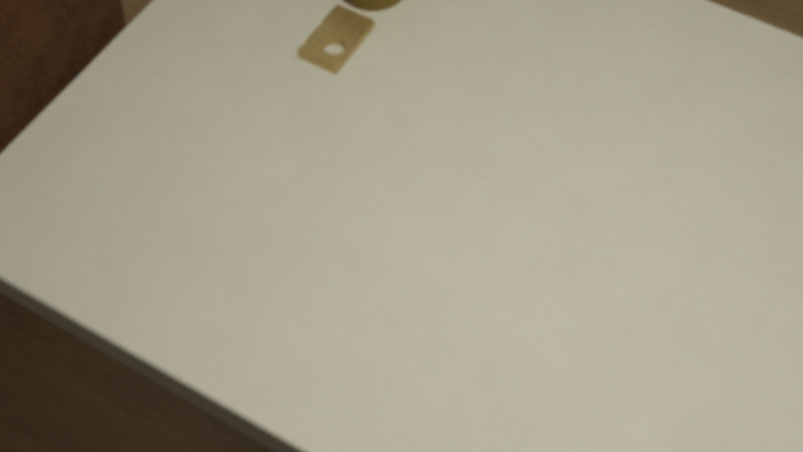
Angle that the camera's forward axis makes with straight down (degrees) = 35
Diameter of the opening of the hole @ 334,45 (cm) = 2.1
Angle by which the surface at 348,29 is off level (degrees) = 1
